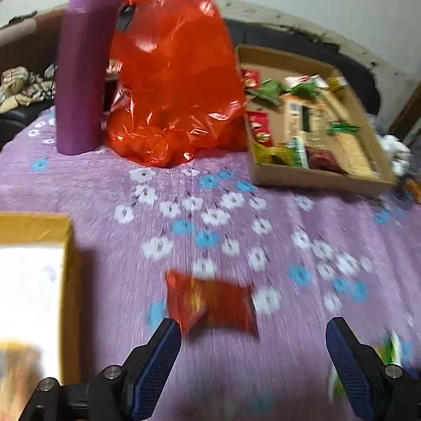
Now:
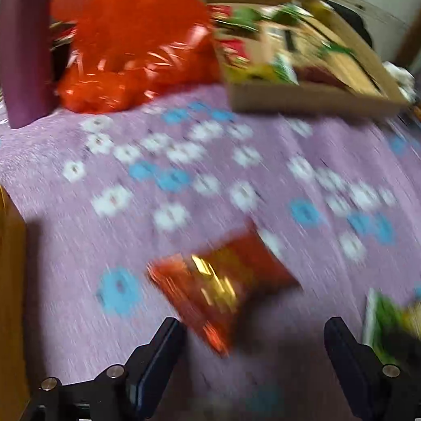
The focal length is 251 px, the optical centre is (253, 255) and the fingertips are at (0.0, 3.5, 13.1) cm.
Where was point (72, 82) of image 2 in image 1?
[123, 129]
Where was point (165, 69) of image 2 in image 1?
[202, 135]
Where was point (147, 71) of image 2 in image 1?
[187, 134]
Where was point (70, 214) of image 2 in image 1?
[121, 251]
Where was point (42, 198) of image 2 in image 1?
[96, 231]
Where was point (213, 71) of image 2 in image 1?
[240, 140]
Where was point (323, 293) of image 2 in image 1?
[306, 334]
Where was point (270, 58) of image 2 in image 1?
[287, 138]
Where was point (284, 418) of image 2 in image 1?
out of view
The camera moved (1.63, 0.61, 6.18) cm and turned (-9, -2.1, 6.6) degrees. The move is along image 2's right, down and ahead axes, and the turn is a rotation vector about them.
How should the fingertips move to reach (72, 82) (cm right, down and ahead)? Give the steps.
Match in image 1: (123, 129)
Lens distortion: too large to triangulate
Depth by eye ≈ 14.7 cm
Right of the camera ≈ -17.2 cm
Down from the camera ≈ -16.5 cm
From the fingertips = (right, down, depth) − fingertips = (-17.2, -16.5, 14.7) − (0.0, 3.5, 13.1) = (-17.2, -20.0, 1.6) cm
Is that point where the fingertips would close? no
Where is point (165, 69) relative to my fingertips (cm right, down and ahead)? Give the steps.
Match in image 1: (202, 135)
Lens distortion: too large to triangulate
Depth by eye ≈ 17.9 cm
Right of the camera ≈ -8.3 cm
Down from the camera ≈ -17.8 cm
From the fingertips = (right, down, depth) − fingertips = (-8.3, -17.8, 17.9) − (0.0, 3.5, 13.1) = (-8.3, -21.3, 4.8) cm
Is that point where the fingertips would close? no
